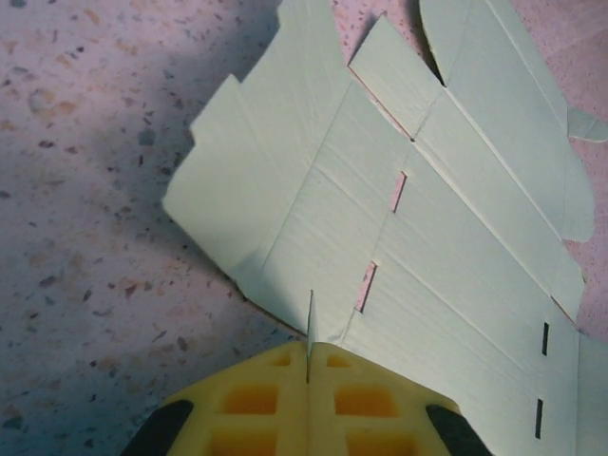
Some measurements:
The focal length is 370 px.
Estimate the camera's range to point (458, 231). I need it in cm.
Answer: Around 18.1 centimeters.
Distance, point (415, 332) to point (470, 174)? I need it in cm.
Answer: approx 9.6 centimeters
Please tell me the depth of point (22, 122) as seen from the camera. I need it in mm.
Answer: 81 millimeters from the camera.
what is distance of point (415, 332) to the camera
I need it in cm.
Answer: 14.9 centimeters, roughly.
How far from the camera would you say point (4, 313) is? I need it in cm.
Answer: Close to 7.4 centimeters.
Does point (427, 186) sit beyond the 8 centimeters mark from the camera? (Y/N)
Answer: Y
